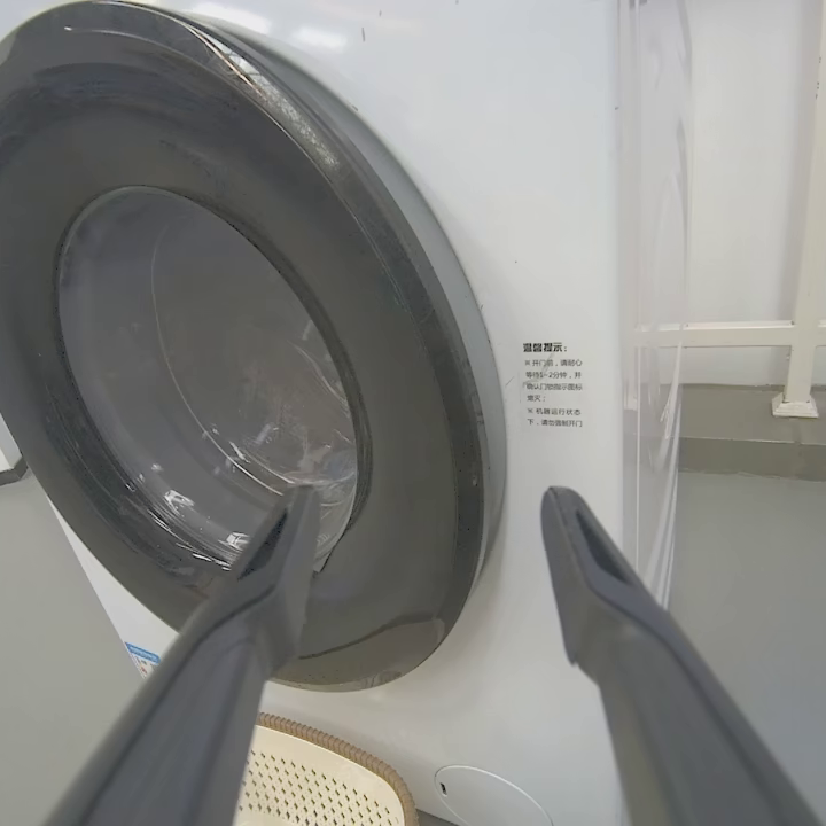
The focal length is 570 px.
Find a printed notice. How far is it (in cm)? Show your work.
Pixel: (553, 382)
Endpoints: (522, 385), (584, 385)
Size in the image = 584 − 522 = 62 px
True size ≈ 2.9 cm
Distance = focal length × true size ÷ size in the image = 570 × 2.9 ÷ 62 = 26.7 cm
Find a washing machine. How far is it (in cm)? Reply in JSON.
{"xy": [262, 199], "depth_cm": 26.1}
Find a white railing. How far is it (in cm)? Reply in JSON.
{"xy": [803, 334], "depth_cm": 84.2}
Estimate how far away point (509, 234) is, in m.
0.245
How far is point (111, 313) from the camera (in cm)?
41.6
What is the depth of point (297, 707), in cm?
50.7
